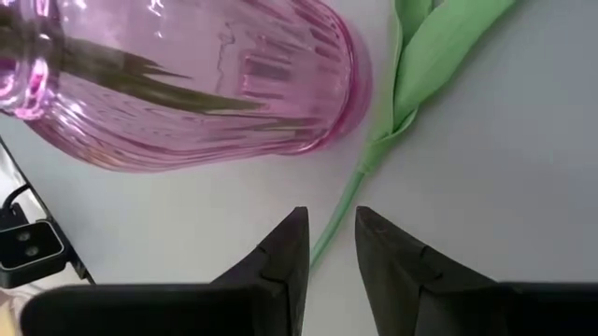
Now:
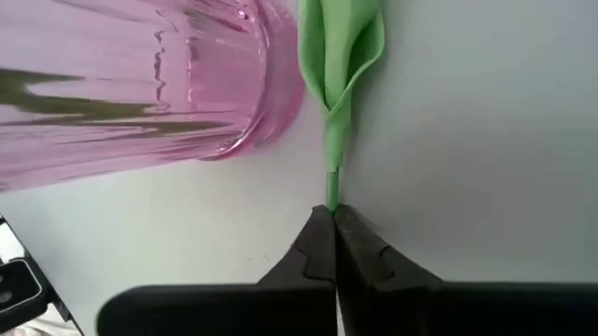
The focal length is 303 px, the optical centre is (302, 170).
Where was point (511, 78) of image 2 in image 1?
[465, 102]
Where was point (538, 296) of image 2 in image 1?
on the gripper
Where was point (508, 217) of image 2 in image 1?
[459, 197]
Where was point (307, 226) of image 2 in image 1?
on the gripper
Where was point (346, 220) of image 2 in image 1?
on the gripper
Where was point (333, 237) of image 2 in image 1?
on the gripper
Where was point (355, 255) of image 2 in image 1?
on the gripper
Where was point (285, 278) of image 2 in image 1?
on the gripper
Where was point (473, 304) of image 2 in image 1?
on the gripper
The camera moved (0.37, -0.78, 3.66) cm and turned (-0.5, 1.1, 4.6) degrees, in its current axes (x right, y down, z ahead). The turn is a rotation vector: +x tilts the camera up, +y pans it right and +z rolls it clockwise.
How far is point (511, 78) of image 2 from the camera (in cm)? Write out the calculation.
In image 1: (465, 102)
Lens distortion: small
Without the rotation = (465, 102) rotated by (0.5, -1.1, -4.6) degrees = (452, 87)
Shift in x = 452 - 511 = -59 px
Pixels from centre = 452 - 302 = 150 px
Depth = (focal length * move right - pixels from centre * move ahead) / shift = (303 * 0.37 - 150 * 3.66) / (-59) = (112.11 - 549) / (-59) = -436.89 / (-59) = 7.4 cm
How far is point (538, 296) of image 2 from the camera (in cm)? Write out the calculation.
In image 1: it moves with the camera, so can't triangulate
Estimated depth: about 3.4 cm
